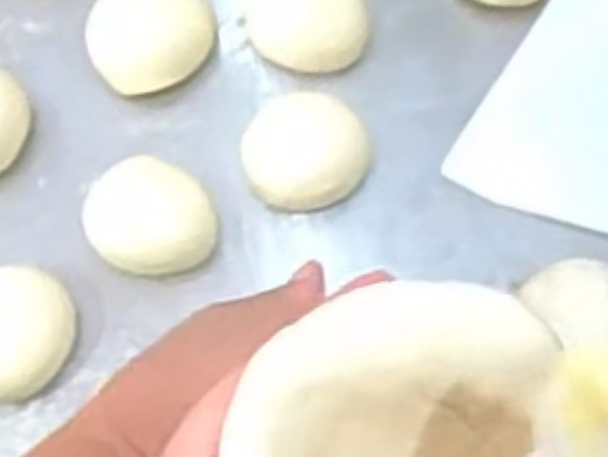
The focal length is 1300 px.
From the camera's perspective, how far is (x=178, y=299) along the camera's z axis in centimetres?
57.0

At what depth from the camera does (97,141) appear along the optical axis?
23.84 inches

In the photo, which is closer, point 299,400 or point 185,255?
point 299,400

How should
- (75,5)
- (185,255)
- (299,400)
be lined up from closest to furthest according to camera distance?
(299,400) < (185,255) < (75,5)

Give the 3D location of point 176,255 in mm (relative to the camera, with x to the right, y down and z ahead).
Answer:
(-54, 12, 565)

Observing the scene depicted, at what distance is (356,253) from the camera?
22.31 inches

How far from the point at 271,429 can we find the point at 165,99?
1.166 feet

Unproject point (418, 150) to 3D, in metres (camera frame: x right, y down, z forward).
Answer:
(0.052, -0.035, 0.588)

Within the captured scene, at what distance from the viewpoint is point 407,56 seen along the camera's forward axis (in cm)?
60.1

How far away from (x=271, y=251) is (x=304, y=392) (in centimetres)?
29.2

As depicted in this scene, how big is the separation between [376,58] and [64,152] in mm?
148

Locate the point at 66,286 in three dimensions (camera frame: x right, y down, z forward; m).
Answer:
(-0.102, 0.025, 0.580)

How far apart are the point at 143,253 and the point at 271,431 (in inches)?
11.65

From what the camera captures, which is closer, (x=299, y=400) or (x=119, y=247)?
(x=299, y=400)

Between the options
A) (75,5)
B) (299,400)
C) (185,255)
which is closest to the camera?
(299,400)

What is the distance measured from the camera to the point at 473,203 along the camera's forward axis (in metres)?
0.581

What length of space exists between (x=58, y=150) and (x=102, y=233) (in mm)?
57

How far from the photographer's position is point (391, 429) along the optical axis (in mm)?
285

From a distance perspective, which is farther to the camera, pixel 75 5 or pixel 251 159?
pixel 75 5

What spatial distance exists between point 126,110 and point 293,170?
0.098 meters

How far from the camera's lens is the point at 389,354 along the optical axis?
287mm

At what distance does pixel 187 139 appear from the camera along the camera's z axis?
1.974ft

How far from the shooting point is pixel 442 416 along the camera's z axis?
28.7 centimetres
